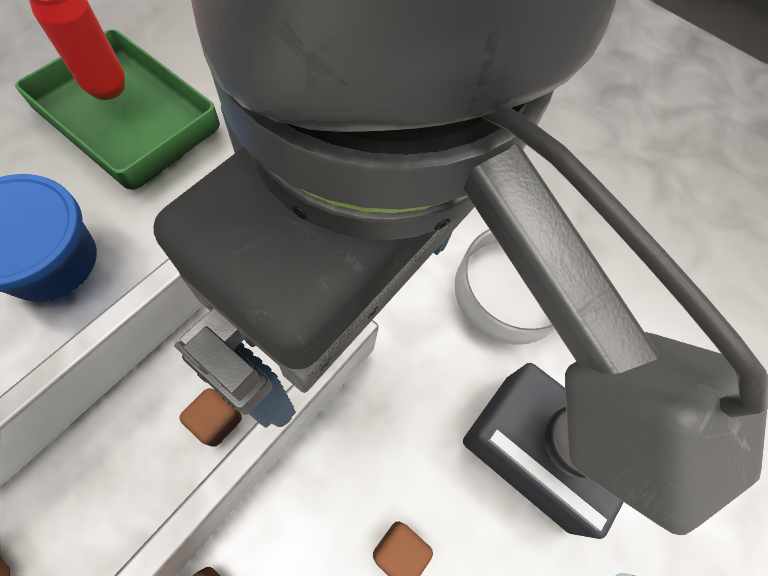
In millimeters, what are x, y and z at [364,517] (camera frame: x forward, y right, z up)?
(327, -14, -163)

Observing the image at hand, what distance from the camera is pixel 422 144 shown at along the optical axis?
8.5 centimetres

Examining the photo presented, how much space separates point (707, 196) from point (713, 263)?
0.261 ft

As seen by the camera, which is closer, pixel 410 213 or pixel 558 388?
pixel 410 213

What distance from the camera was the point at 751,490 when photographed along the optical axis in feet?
1.172

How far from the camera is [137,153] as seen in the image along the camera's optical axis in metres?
0.432

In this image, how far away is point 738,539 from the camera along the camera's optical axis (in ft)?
1.122

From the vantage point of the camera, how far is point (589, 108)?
20.07 inches

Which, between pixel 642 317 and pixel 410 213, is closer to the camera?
pixel 410 213

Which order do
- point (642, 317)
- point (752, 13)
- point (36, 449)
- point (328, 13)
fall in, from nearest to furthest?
point (328, 13) → point (36, 449) → point (642, 317) → point (752, 13)

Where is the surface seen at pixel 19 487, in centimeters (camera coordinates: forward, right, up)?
(31.7, -25.0, -13.7)

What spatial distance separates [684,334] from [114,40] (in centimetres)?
61.5

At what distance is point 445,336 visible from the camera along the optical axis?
1.270 ft

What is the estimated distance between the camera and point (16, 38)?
1.578 feet

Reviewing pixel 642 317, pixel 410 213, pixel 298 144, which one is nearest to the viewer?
pixel 298 144

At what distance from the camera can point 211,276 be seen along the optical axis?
0.328 feet

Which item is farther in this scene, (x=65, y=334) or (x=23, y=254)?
(x=65, y=334)

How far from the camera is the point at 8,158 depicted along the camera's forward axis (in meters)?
0.421

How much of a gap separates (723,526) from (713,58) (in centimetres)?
52.8

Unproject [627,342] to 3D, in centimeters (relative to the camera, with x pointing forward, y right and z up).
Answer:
(8.1, 4.3, -1.0)

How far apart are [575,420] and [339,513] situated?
28.4 cm

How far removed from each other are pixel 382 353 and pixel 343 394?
0.045 metres

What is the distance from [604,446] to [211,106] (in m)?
0.448
